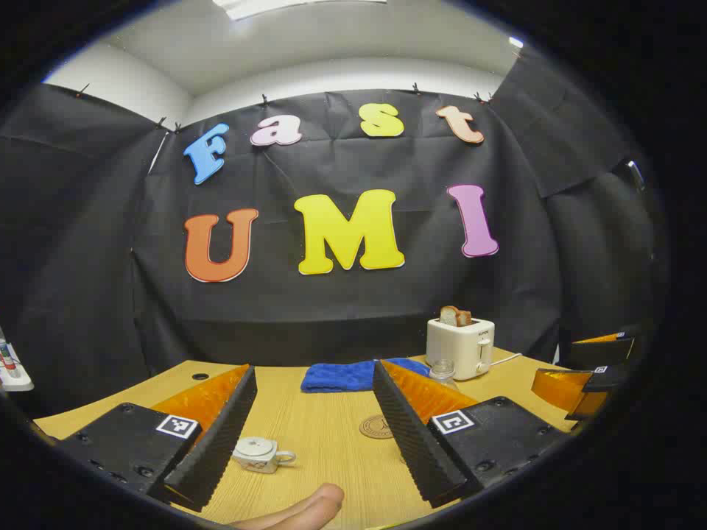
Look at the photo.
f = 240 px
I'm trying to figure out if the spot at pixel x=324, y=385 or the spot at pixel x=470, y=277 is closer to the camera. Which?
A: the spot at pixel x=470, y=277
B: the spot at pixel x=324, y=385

B

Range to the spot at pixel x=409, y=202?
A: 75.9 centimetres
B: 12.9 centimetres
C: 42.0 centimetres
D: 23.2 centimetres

A

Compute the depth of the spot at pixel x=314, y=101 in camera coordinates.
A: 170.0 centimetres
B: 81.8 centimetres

B

